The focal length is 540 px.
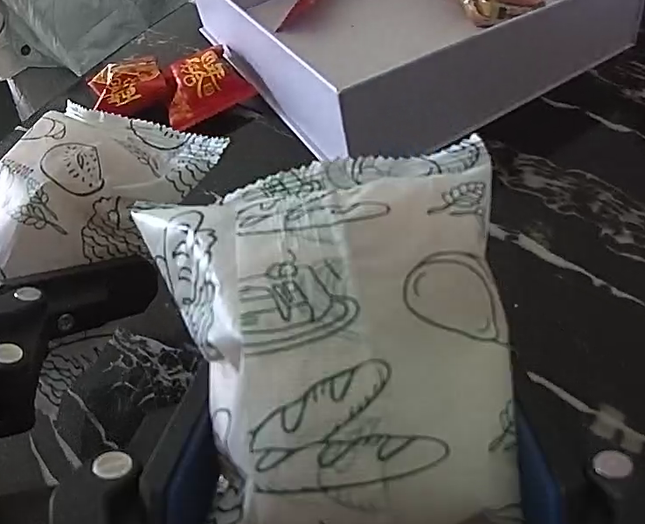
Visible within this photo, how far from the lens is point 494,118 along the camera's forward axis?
266 millimetres

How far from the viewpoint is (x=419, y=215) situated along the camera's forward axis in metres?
0.101

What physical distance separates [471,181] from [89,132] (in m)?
0.125

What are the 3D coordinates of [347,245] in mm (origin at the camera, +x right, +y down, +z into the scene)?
(5, -3, 98)

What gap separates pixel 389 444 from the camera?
86 millimetres

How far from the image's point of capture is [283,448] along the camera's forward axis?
0.285 feet

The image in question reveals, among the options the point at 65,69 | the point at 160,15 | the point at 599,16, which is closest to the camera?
the point at 599,16

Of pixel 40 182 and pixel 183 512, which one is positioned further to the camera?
pixel 40 182

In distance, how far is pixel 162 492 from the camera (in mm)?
75

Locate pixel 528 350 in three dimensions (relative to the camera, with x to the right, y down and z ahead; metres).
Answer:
(0.077, 0.034, 0.191)

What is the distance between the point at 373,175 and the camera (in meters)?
0.109

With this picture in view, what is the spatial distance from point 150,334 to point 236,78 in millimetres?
161

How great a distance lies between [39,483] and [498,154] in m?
0.261

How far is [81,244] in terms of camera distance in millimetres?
147

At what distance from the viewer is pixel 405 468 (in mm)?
85

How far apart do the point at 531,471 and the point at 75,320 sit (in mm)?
116

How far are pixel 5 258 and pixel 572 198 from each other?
0.751 feet

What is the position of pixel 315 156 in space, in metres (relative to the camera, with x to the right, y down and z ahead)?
(-0.004, -0.054, 0.273)

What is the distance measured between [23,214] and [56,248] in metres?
0.015

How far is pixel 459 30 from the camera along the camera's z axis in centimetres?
32.0

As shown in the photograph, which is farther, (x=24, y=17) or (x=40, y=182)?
(x=24, y=17)

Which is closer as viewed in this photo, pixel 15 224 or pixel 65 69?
pixel 15 224

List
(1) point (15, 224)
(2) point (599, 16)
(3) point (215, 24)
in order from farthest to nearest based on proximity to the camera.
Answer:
(3) point (215, 24)
(2) point (599, 16)
(1) point (15, 224)
